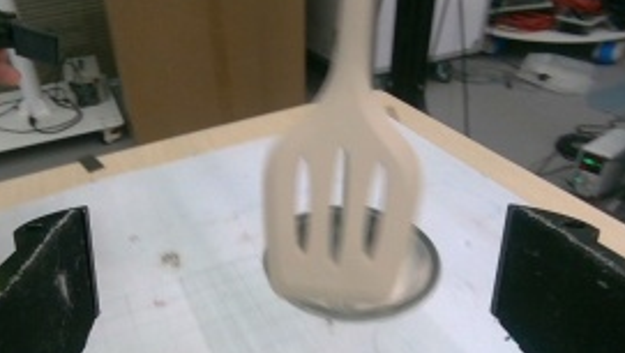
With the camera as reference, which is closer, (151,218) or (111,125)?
(151,218)

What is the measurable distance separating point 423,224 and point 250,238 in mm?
162

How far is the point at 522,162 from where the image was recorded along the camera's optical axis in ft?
6.40

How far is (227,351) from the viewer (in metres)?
0.35

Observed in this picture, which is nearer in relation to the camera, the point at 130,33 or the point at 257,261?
the point at 257,261

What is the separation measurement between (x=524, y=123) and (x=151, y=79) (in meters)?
1.52

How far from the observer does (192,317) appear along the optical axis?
378 mm

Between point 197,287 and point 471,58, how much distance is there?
108.02 inches

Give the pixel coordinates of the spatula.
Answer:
[344, 215]

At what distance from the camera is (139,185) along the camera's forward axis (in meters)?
0.54

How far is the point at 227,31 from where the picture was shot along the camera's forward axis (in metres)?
1.91

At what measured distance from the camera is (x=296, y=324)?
0.38m

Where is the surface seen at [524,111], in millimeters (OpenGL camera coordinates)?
(895, 270, -2316)

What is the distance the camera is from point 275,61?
2053mm

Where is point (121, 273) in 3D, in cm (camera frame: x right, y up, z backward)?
(-16.9, -8.6, -42.1)

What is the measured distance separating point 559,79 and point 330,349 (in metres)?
2.53

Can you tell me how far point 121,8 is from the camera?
5.677 ft

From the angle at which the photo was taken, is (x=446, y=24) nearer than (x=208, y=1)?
No
